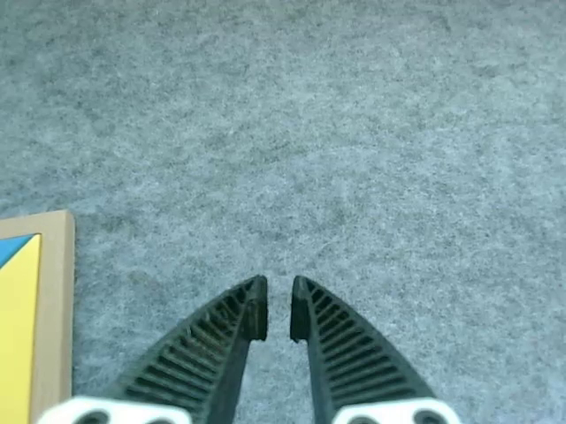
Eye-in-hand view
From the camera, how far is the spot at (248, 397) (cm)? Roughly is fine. 15 centimeters
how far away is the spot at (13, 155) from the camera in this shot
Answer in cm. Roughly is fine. 19 centimeters
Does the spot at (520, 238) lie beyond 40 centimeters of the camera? No
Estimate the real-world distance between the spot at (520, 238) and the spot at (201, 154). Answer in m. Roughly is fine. 0.15 meters
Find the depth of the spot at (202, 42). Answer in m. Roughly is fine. 0.23 meters
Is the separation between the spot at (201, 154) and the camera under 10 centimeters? No
